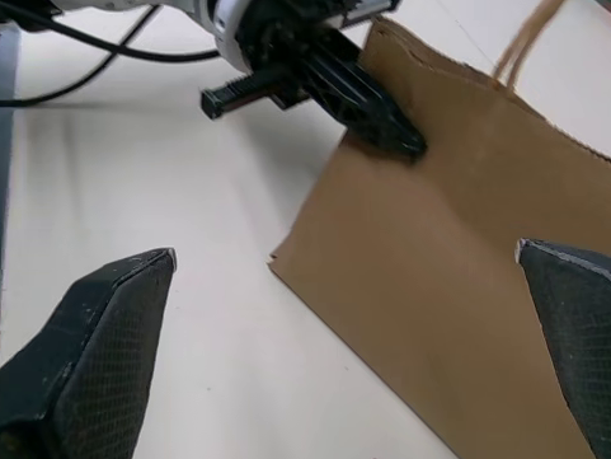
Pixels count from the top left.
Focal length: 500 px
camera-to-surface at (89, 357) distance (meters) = 0.064
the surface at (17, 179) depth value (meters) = 0.302
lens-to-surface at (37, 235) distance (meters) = 0.287
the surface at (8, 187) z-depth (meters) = 0.298
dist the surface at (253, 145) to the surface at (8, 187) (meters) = 0.152
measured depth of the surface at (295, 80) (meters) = 0.235
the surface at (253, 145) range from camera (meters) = 0.327
